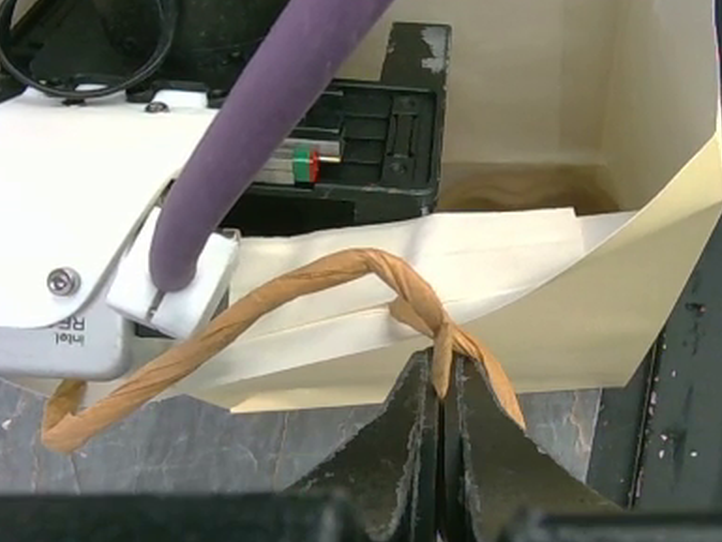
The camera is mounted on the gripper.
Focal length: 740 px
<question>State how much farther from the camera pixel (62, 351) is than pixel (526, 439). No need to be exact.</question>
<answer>50 mm.</answer>
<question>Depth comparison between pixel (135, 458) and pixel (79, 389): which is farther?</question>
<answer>Pixel (135, 458).</answer>
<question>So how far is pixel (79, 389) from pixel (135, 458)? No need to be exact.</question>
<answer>265 mm.</answer>
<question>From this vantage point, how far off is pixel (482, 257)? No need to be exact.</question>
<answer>175 mm.</answer>
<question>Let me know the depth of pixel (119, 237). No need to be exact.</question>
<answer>146 mm.</answer>
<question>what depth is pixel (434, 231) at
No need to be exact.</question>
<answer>180 mm.</answer>
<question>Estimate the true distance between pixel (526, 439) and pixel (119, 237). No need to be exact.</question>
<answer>89 mm.</answer>
